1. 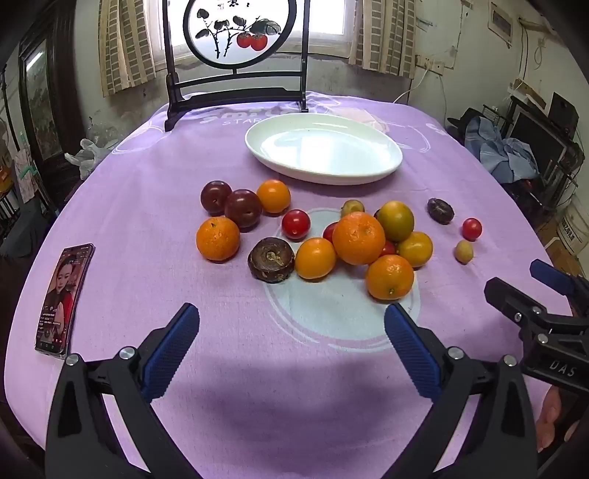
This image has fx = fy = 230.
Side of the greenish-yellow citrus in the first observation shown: right.
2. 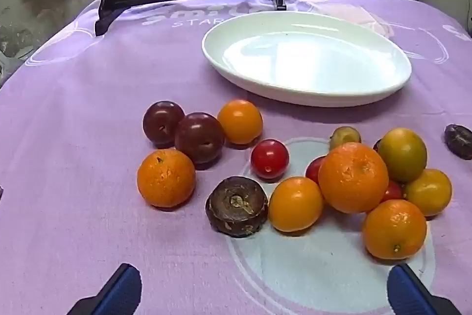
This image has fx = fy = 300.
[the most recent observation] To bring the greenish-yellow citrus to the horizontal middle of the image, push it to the left.
